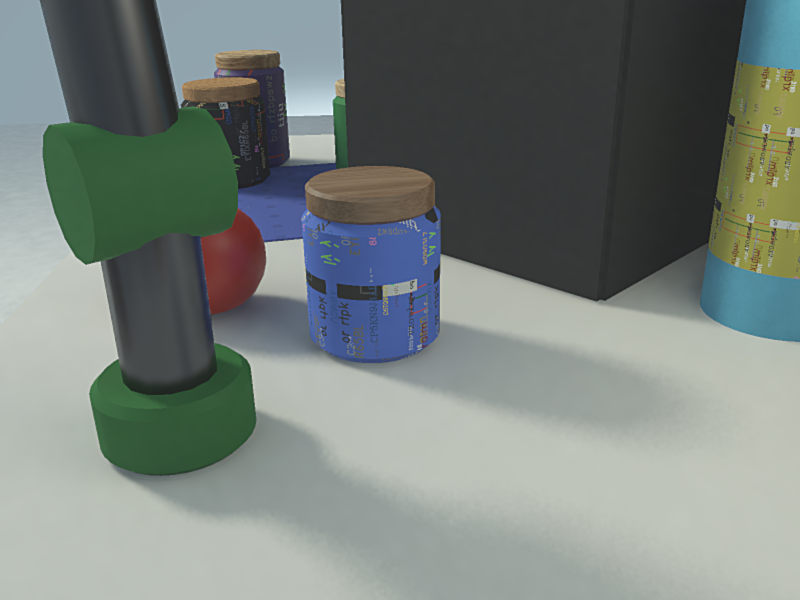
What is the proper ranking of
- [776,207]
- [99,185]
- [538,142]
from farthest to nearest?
[538,142], [776,207], [99,185]

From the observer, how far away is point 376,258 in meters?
0.403

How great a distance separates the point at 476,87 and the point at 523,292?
14.5 centimetres

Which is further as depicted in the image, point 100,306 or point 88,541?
point 100,306

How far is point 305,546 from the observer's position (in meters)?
0.297

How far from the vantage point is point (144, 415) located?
0.326 meters

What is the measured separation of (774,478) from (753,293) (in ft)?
0.498

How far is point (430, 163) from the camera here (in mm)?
573

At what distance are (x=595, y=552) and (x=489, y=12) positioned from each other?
35.2 centimetres

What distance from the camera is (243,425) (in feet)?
1.159

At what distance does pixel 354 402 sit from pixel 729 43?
375 millimetres

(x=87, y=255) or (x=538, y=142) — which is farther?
(x=538, y=142)

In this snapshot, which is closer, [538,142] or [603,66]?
[603,66]

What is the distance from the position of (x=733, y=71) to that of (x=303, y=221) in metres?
0.347

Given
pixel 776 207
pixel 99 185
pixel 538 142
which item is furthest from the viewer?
pixel 538 142

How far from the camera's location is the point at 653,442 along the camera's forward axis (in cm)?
35.8

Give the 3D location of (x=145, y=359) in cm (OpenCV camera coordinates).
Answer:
(-11.1, 2.6, 33.0)

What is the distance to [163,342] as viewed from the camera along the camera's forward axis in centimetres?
32.7

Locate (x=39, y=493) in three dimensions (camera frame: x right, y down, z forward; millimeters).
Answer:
(-157, 84, 330)

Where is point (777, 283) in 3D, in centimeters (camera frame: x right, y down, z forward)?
(22.0, -1.0, 44.0)

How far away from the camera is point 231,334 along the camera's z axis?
0.472m

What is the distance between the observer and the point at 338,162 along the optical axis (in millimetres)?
823

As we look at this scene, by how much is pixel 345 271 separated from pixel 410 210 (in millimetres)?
48
